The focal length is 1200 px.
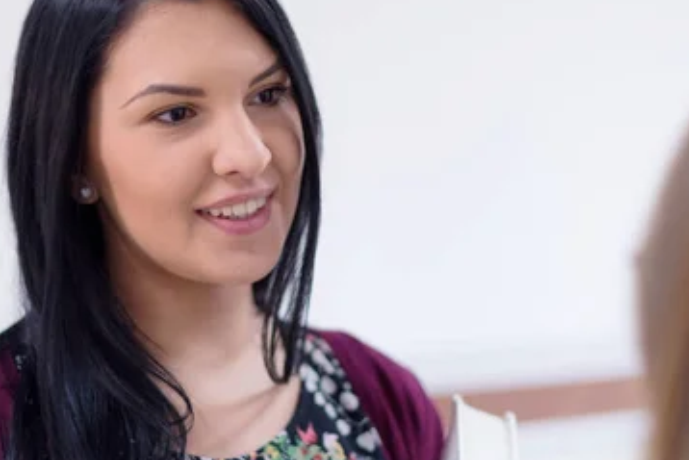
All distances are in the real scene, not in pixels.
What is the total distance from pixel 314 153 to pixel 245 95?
0.34ft

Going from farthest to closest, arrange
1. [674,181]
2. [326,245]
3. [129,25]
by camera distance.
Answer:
[326,245] → [129,25] → [674,181]

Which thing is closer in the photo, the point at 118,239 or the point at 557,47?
the point at 118,239

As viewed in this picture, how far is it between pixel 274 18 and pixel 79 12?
0.15 m

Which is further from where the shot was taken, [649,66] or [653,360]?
[649,66]

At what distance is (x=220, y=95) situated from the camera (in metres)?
0.92

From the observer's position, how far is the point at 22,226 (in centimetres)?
96

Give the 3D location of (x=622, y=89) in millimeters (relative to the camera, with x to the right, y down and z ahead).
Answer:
(398, -201, 1717)

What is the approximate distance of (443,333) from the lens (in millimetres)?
1636

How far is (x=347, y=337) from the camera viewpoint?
1.16 metres

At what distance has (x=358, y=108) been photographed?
61.1 inches

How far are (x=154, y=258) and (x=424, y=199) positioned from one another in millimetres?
691

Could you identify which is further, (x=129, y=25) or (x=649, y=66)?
(x=649, y=66)

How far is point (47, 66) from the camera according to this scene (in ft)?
3.05

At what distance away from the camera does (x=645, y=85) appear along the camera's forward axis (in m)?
1.73

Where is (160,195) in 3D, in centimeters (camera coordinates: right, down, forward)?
(-14, -3, 92)

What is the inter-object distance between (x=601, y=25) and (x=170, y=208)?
0.95 meters

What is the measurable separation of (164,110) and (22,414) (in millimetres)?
259

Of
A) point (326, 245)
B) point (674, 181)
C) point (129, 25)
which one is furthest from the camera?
point (326, 245)

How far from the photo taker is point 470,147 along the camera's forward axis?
5.33 feet

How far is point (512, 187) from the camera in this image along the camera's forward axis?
1.67m

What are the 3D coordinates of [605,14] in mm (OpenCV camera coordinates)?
(366, -302, 1686)

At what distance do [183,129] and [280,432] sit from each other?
274 millimetres
